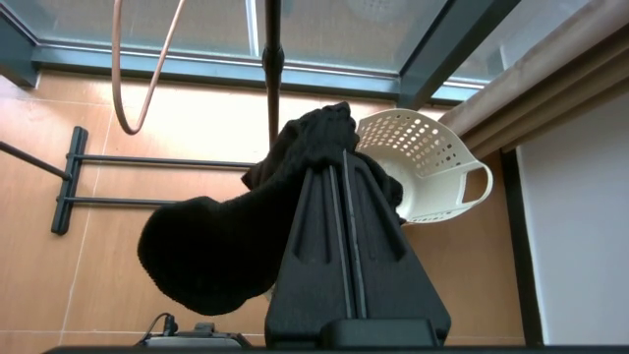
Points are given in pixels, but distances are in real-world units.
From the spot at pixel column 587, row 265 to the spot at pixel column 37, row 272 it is 168.8 cm.
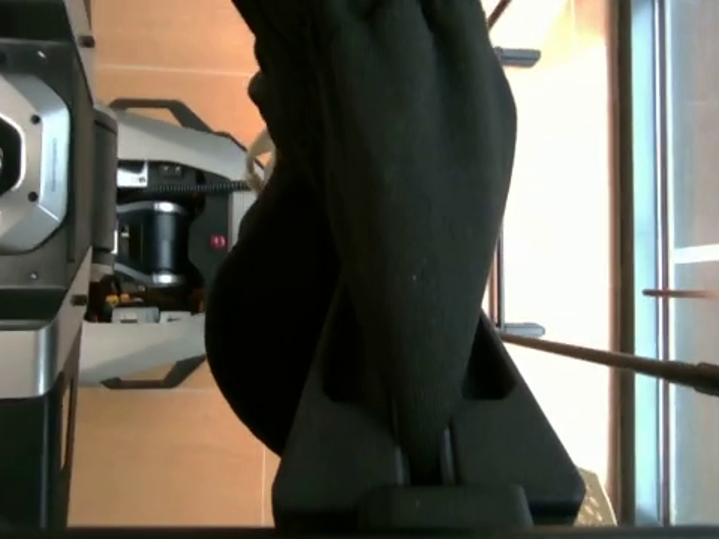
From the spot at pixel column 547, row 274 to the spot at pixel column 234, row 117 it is 91.0 cm.
